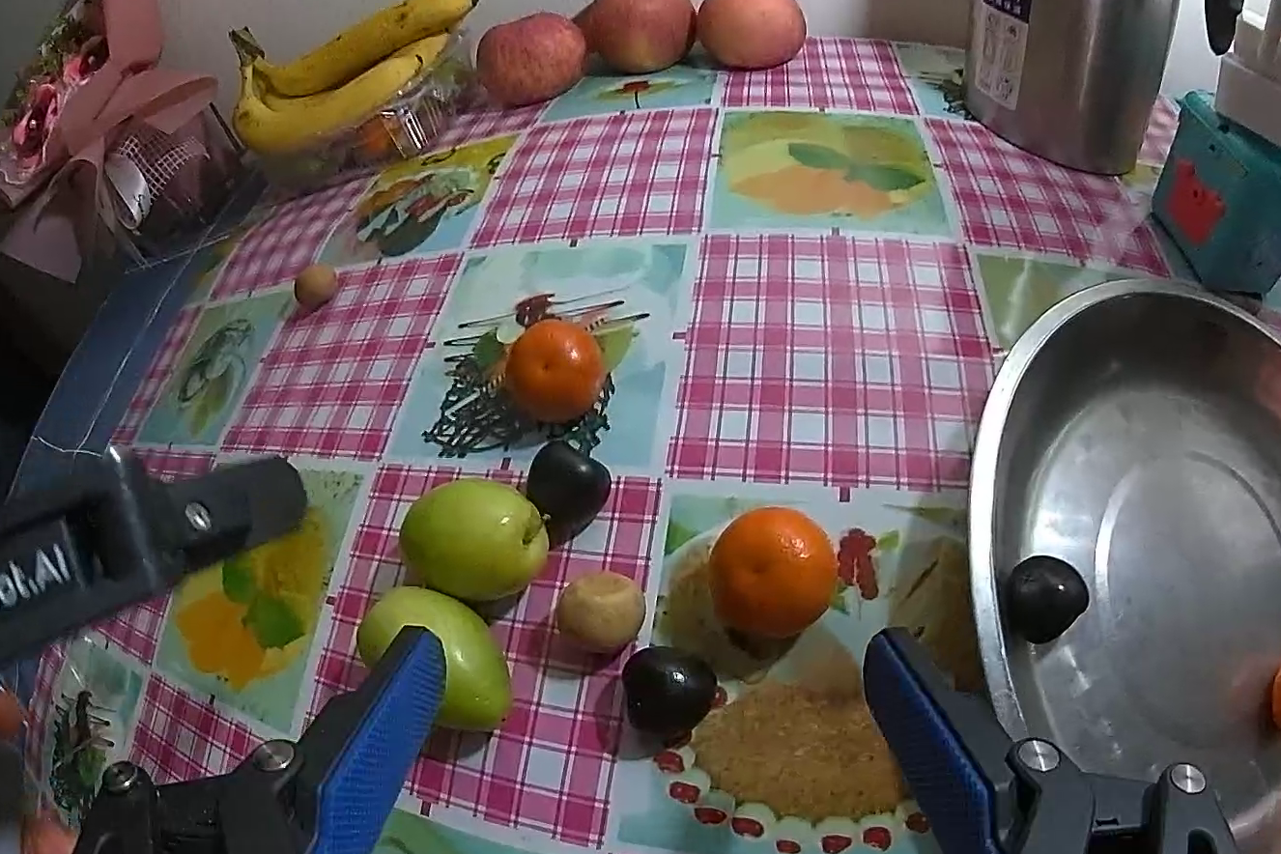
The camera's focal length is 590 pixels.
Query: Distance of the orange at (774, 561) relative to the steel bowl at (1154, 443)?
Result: My estimate is 17.0 centimeters.
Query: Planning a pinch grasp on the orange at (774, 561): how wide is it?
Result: Somewhere near 3.6 centimeters.
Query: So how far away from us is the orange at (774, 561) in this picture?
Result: Looks like 15.3 centimeters.
